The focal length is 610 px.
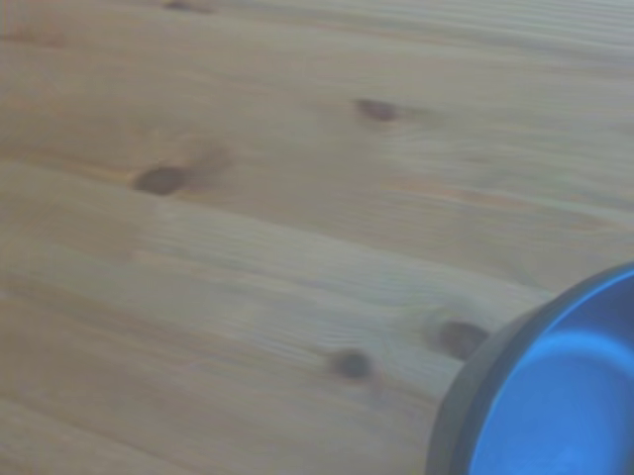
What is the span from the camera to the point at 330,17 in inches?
14.98

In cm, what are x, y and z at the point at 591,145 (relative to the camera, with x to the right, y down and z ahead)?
(14.4, -4.9, 32.0)

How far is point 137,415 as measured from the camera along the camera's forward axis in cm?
30.7

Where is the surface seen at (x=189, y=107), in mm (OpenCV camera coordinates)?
(-76, -81, 372)

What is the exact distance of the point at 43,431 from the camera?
0.31 meters

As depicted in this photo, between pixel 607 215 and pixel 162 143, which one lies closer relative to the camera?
pixel 607 215

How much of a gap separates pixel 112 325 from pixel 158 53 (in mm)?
177

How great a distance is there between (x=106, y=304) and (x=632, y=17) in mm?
333

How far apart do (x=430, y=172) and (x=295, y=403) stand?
140 mm

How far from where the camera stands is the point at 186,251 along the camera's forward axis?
335 mm

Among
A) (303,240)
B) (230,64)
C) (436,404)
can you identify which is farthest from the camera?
(230,64)

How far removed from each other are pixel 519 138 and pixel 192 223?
0.18 m

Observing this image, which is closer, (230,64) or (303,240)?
(303,240)

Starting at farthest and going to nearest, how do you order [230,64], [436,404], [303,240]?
[230,64] > [303,240] > [436,404]

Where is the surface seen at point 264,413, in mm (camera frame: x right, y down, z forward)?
(-24, 84, 297)

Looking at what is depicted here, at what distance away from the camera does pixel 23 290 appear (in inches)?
13.48

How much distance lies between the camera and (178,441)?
0.980 feet

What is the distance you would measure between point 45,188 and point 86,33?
0.12m

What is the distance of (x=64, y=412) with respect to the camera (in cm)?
31.3

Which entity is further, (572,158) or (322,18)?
(322,18)

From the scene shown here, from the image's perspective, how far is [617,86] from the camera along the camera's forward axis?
330mm

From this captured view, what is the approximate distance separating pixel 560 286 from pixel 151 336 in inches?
8.17

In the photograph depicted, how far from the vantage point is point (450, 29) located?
1.188 feet
